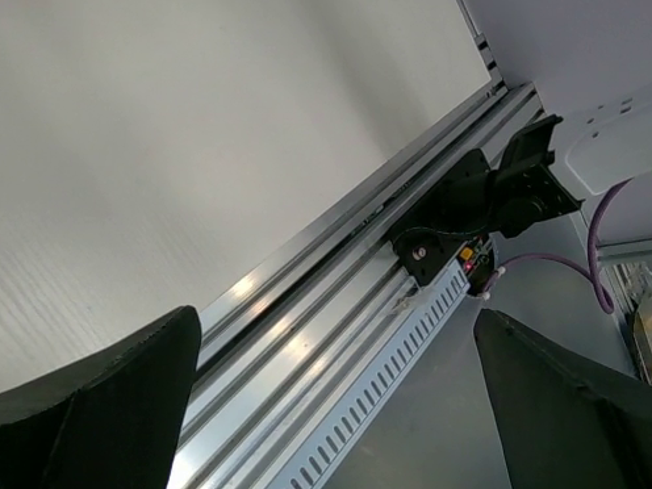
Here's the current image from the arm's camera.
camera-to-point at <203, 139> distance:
39 centimetres
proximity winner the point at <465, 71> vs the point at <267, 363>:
the point at <267, 363>
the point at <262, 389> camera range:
39 centimetres
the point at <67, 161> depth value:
33 centimetres
